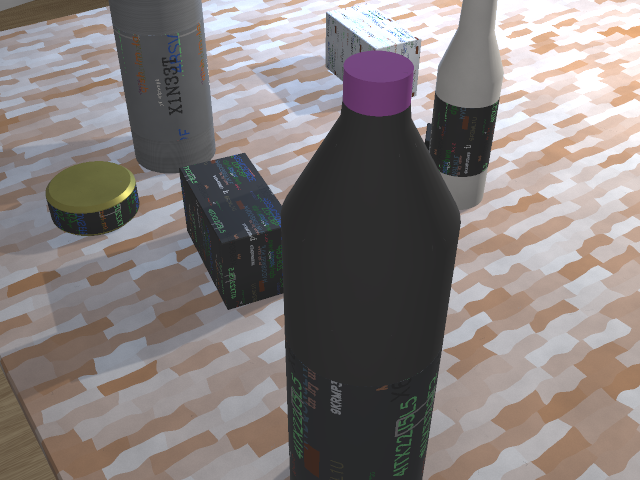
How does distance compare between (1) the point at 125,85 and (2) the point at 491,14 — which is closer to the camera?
(2) the point at 491,14

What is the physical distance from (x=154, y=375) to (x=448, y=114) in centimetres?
34.9

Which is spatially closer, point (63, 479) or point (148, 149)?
point (63, 479)

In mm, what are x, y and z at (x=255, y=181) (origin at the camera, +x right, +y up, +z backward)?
(-57, 51, -676)

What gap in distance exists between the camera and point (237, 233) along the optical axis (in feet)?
2.030

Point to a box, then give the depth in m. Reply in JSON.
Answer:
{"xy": [234, 228], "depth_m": 0.624}

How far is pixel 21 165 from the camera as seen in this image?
82.7cm

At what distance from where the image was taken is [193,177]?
68.1cm

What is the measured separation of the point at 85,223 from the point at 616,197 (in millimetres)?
528

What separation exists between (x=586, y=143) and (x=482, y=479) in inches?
18.69

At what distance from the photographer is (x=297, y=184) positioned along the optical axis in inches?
14.50

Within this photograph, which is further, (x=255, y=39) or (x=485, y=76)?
(x=255, y=39)

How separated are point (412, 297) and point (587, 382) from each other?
0.985 ft

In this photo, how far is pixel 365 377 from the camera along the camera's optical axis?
387 millimetres

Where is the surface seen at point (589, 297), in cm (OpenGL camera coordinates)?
(23.5, -5.0, -67.0)

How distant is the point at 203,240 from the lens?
674 mm

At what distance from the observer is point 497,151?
85.3 centimetres

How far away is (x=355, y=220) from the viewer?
0.339 meters
